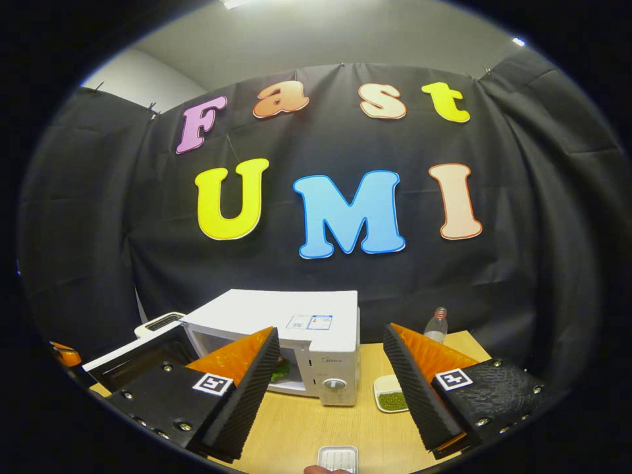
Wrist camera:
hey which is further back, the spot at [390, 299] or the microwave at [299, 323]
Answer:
the spot at [390, 299]
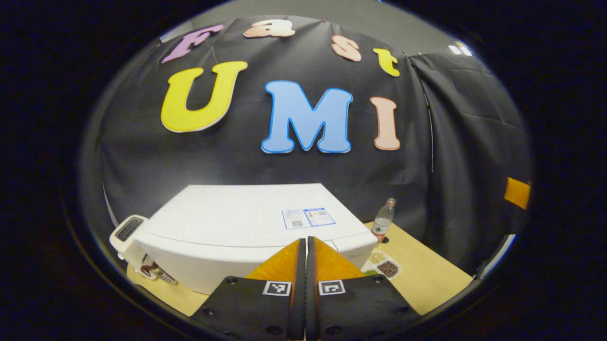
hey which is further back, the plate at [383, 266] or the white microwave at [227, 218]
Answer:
the plate
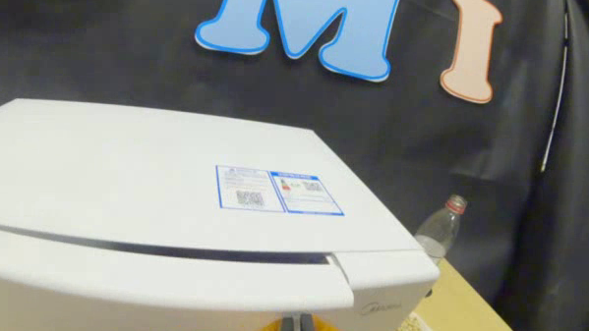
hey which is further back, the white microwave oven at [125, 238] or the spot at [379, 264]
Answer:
the spot at [379, 264]
